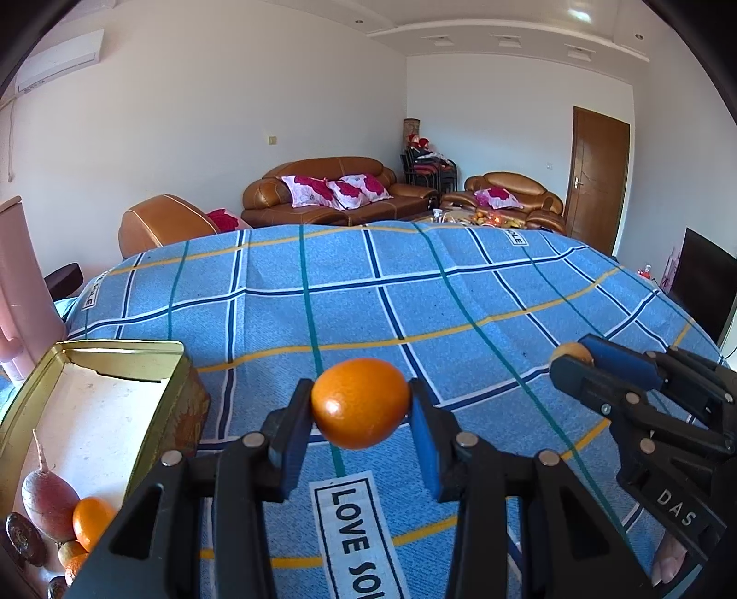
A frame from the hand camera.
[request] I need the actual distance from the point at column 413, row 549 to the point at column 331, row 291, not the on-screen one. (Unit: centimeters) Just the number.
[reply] 24.0
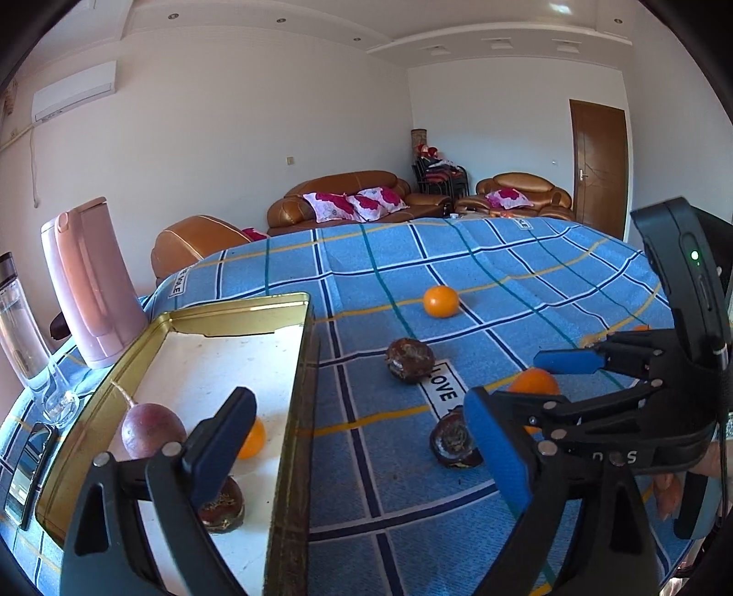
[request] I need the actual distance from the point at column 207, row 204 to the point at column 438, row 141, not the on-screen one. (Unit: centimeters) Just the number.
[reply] 350.3
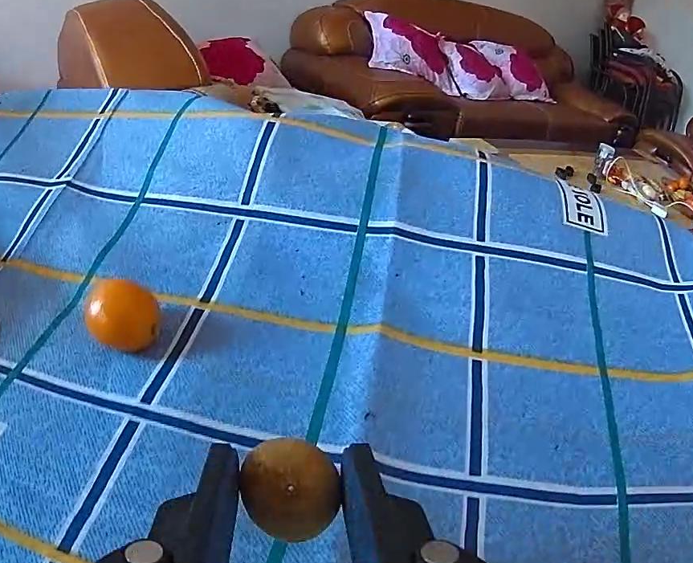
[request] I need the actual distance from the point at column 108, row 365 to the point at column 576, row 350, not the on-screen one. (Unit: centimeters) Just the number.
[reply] 25.6
